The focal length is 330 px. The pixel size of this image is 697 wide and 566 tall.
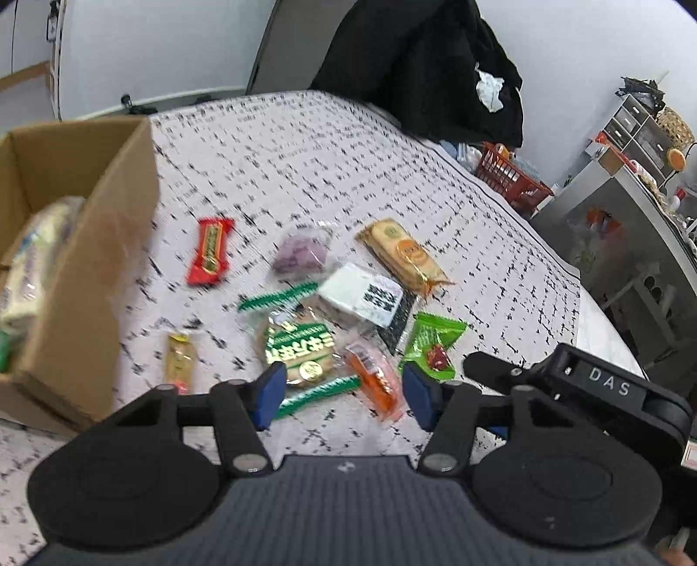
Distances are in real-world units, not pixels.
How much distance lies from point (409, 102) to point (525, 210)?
330 mm

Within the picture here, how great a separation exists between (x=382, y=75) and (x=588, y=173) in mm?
411

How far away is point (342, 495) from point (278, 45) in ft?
5.342

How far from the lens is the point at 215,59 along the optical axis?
108.8 centimetres

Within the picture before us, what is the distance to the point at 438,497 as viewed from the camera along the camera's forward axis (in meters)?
0.049

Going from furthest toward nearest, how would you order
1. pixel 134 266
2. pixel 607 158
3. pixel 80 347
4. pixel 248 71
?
pixel 248 71, pixel 607 158, pixel 134 266, pixel 80 347

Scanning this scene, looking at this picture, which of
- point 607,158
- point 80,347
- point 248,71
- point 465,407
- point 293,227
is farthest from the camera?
point 248,71

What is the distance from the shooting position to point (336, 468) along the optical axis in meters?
0.058

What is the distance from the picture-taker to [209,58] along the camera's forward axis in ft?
3.486

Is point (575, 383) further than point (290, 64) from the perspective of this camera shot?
No

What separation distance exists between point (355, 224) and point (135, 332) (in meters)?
0.235

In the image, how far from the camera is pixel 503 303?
0.341 meters

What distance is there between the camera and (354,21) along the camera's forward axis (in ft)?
1.547

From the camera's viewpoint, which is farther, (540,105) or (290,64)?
(290,64)

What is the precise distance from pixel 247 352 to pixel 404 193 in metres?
0.294

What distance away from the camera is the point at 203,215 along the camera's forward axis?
10.65 inches

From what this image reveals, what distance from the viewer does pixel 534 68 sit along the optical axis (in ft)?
2.130

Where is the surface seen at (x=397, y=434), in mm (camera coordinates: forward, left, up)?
(204, -36, -99)

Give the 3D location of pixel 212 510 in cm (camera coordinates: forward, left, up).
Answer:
(4.4, 2.4, -3.9)

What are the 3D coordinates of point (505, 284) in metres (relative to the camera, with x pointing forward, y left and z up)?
(0.366, -0.198, 0.007)

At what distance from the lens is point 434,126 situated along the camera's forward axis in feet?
1.779

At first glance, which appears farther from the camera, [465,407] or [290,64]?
[290,64]

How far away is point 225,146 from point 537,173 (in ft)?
2.051
